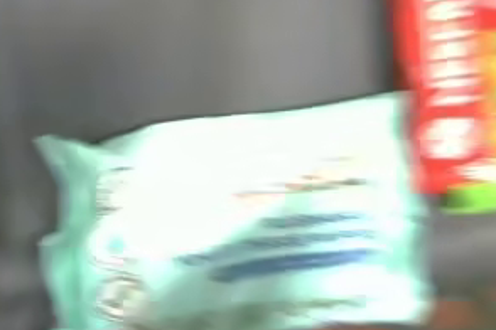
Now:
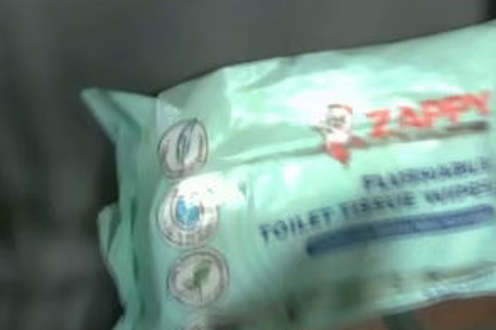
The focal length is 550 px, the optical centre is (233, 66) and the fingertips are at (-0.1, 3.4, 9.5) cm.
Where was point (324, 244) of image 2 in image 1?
[228, 274]
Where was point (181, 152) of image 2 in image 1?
[115, 192]
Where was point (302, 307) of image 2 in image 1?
[208, 327]
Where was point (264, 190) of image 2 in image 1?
[181, 226]
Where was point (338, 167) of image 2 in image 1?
[243, 210]
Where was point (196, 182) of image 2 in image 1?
[125, 217]
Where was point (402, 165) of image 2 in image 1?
[299, 211]
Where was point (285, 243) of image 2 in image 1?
[196, 272]
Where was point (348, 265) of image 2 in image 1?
[248, 292]
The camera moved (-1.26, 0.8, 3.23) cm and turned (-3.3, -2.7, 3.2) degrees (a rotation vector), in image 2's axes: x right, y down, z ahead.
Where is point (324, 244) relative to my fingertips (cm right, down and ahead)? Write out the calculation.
Match in image 1: (228, 274)
Lens distortion: small
Without the rotation = (228, 274) rotated by (3.3, 2.7, -3.2) degrees = (264, 238)
Shift in x = 264 − 324 = -60 px
Pixels from centre = 264 − 233 = 31 px
Depth = (focal length × move right − pixels from centre × move ahead) ÷ shift = (550 × (-1.26) − 31 × 3.23) ÷ (-60) = (-693 − 100.13) ÷ (-60) = -793.13 ÷ (-60) = 13.2 cm
Right of the camera = (x − centre x) × depth ÷ focal length = (324 − 233) × 13.2 ÷ 550 = 2.2 cm
Down from the camera = (y − centre y) × depth ÷ focal length = (244 − 66) × 13.2 ÷ 550 = 4.3 cm
From the fingertips = (right, down, depth) − fingertips = (2.2, 4.3, 13.2) − (-0.1, 3.4, 9.5) = (2.3, 0.9, 3.7) cm
Would the fingertips close on that exact spot? no
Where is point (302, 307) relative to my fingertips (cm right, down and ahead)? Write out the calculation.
Match in image 1: (208, 327)
Lens distortion: small
Without the rotation = (208, 327) rotated by (3.3, 2.7, -3.2) degrees = (248, 289)
Shift in x = 248 − 302 = -54 px
Pixels from centre = 248 − 233 = 15 px
Depth = (focal length × move right − pixels from centre × move ahead) ÷ shift = (550 × (-1.26) − 15 × 3.23) ÷ (-54) = (-693 − 48.45) ÷ (-54) = -741.45 ÷ (-54) = 13.7 cm
Right of the camera = (x − centre x) × depth ÷ focal length = (302 − 233) × 13.7 ÷ 550 = 1.7 cm
Down from the camera = (y − centre y) × depth ÷ focal length = (307 − 66) × 13.7 ÷ 550 = 6.0 cm
From the fingertips = (right, down, depth) − fingertips = (1.7, 6.0, 13.7) − (-0.1, 3.4, 9.5) = (1.8, 2.6, 4.2) cm
Would the fingertips close on that exact spot? no
